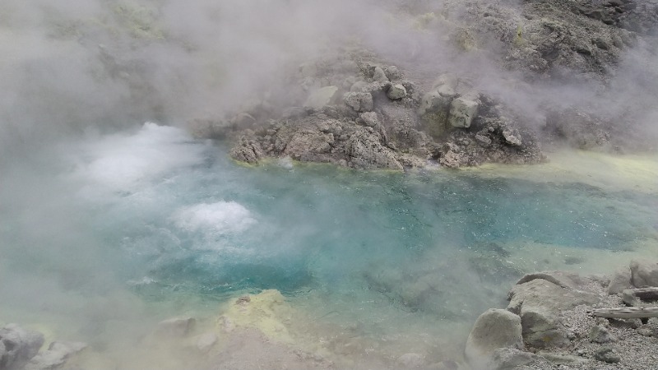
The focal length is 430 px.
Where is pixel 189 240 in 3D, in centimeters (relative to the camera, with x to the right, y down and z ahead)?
(-220, 87, 677)

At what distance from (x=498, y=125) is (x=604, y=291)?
545 centimetres

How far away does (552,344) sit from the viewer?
4934 millimetres

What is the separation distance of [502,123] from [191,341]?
28.6 feet

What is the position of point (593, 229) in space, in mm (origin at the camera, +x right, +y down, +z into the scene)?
(4949, 839, 8039)

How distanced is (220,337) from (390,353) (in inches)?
80.1

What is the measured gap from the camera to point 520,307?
18.0 ft

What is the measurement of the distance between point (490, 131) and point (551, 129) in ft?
7.46

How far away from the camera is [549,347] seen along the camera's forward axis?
4.92 metres

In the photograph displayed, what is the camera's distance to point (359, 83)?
416 inches

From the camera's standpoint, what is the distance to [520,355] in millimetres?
4465

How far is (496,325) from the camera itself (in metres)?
5.04

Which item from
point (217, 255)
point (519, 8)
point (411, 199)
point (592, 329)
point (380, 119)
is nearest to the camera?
point (592, 329)

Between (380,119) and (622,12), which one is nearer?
(380,119)

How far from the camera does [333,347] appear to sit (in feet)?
16.8

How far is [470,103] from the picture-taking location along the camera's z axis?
34.2 ft

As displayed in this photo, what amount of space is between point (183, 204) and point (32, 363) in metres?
3.45

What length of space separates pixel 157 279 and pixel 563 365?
5093 millimetres

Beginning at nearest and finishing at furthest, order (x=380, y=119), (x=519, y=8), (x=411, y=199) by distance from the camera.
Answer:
(x=411, y=199)
(x=380, y=119)
(x=519, y=8)

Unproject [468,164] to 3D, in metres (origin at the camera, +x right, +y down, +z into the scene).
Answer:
(3.26, -0.47, 10.04)

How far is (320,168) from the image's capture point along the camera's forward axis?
9.39 metres

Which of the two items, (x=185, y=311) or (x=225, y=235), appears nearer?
(x=185, y=311)

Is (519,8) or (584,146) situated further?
(519,8)
